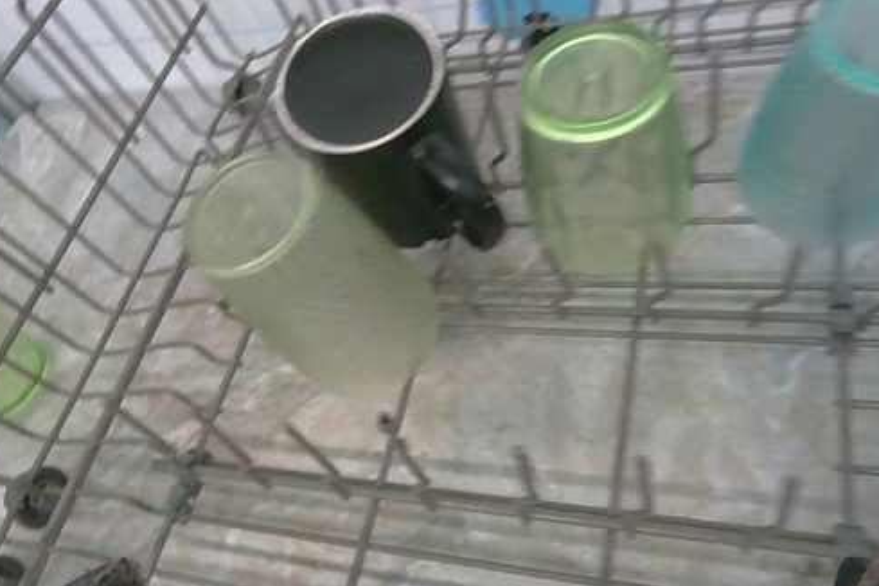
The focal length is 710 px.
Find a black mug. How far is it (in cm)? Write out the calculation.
Position in the image: (362, 97)
Edges: (336, 17), (418, 245)
Span in the image = √((418 − 336)² + (245 − 17)²) = 242 px
Actual span ≈ 11.6 cm
Depth = focal length × actual span / span in the image = 710 × 11.6 / 242 = 34.0 cm
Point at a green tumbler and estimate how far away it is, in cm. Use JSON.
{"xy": [601, 121], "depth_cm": 28.0}
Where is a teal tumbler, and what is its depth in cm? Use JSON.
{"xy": [845, 135], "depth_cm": 26.0}
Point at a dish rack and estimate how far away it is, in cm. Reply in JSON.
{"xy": [558, 558], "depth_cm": 32.1}
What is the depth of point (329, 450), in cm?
38.5
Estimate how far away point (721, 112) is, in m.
0.43
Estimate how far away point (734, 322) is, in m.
0.36
